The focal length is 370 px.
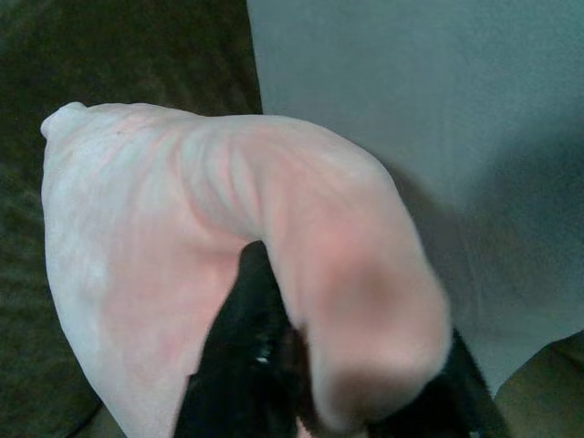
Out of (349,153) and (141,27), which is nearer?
(349,153)

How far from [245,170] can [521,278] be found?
96 mm

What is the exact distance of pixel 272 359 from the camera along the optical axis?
60 millimetres

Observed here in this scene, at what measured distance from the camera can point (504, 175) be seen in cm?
10.0

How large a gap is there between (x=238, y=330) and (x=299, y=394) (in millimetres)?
15

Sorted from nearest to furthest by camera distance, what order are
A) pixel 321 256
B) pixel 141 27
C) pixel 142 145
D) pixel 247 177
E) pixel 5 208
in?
pixel 321 256 → pixel 247 177 → pixel 142 145 → pixel 141 27 → pixel 5 208

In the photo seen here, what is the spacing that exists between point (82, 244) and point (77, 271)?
1.2cm

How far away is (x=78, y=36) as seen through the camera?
0.347 metres

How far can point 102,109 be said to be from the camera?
22.5 cm

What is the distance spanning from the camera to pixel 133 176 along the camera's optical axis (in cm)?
13.9

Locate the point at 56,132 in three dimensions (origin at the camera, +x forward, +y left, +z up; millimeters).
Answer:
(226, 146, 52)

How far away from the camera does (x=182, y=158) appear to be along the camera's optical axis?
117 millimetres

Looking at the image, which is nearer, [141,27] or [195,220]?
[195,220]

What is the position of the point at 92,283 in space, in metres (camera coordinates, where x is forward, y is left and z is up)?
(0.142, 0.077, -0.026)

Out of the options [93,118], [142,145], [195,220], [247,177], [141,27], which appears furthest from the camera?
[141,27]

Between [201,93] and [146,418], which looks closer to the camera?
[146,418]

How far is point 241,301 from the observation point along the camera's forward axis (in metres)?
0.066

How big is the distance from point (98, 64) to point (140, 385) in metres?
0.337

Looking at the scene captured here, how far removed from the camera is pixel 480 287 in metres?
0.129

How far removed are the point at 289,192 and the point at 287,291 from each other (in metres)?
0.018

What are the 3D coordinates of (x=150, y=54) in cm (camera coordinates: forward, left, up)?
(34.6, 13.5, 15.4)

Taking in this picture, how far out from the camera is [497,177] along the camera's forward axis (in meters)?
0.101

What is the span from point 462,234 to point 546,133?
0.142ft
